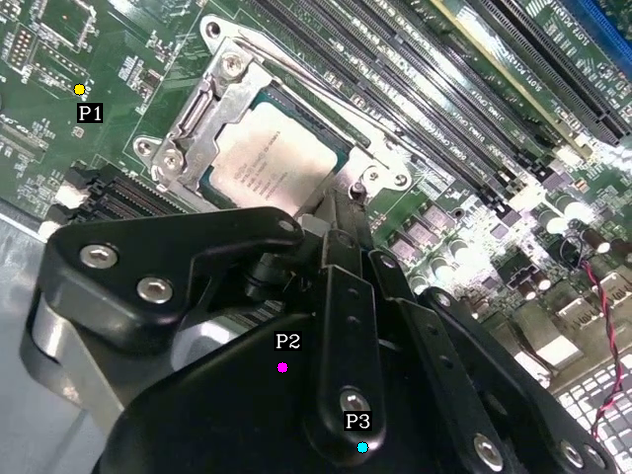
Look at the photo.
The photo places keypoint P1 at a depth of fifteen centimetres.
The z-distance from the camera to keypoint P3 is six centimetres.
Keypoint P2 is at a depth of seven centimetres.
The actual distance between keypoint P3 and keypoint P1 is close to seventeen centimetres.
